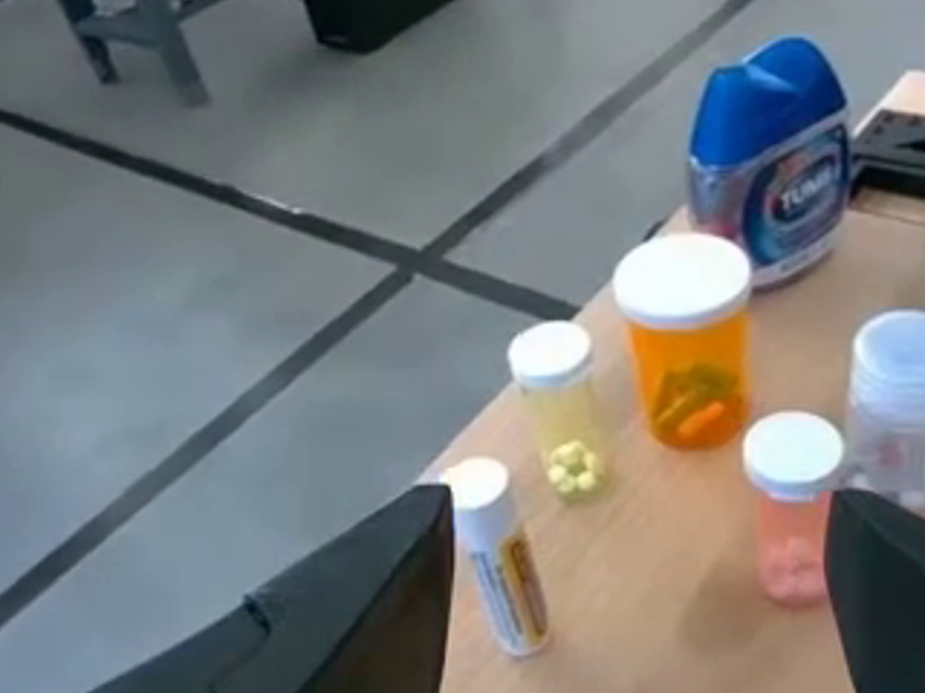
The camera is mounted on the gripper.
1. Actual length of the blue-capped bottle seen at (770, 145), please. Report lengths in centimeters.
9.4 centimetres.
